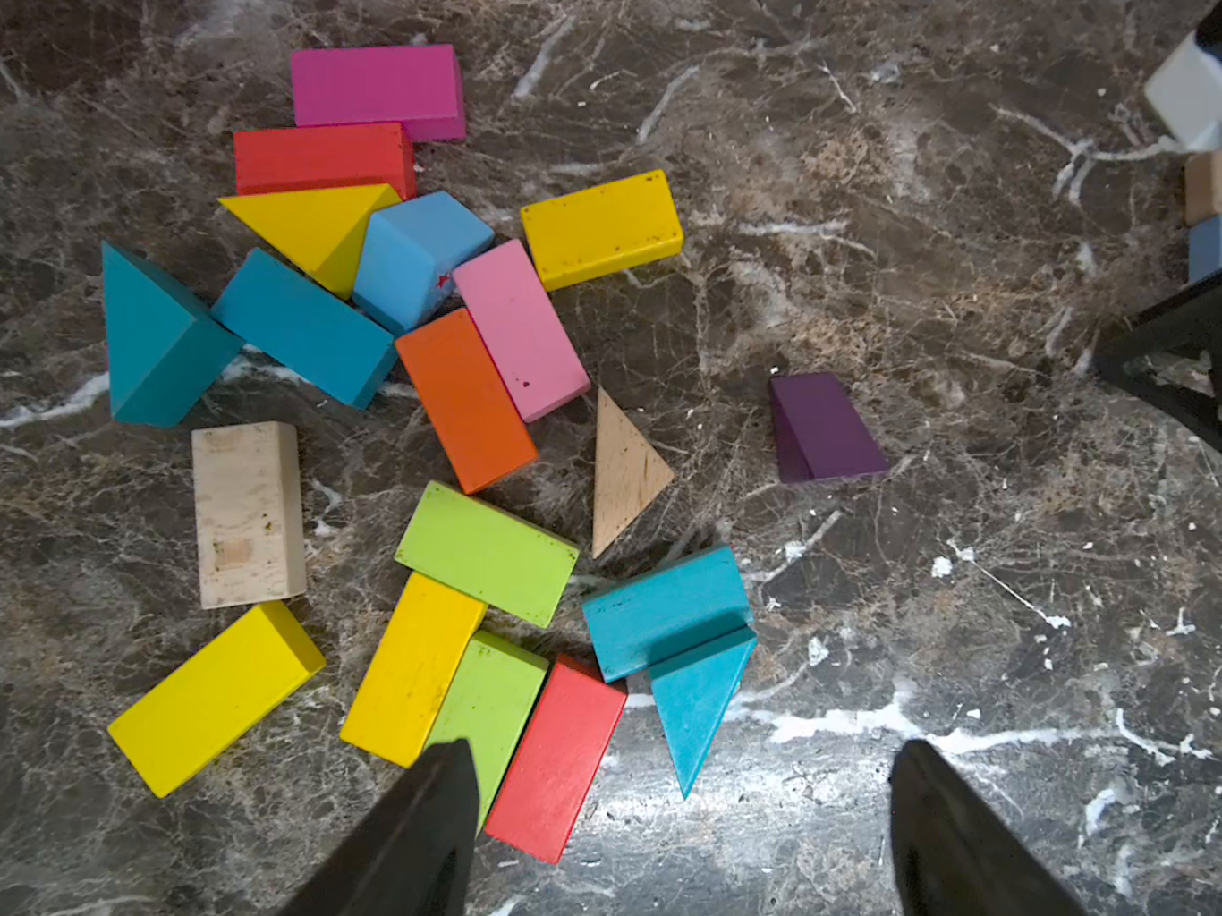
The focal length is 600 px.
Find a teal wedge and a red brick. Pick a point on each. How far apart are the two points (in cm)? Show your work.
Teal wedge: at (699, 700), depth ≈ 20.9 cm
Red brick: at (560, 759), depth ≈ 21.7 cm
Gap across the image ≈ 5.5 cm
Depth gap = 21.7 - 20.9 = 0.8 cm
Total distance = √(gap across the image² + depth gap²) = √(5.5² + 0.8²) = 5.6 cm
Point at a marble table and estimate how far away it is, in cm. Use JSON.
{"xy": [985, 38], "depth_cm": 27.7}
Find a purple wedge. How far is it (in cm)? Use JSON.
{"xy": [824, 428], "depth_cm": 22.8}
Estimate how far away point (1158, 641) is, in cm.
26.1
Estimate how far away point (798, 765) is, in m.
0.240
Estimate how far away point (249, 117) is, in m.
0.239
